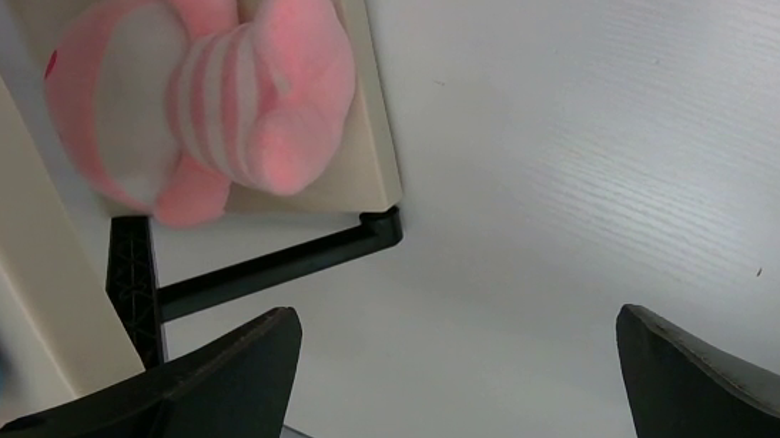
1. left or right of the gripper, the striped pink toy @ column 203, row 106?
left
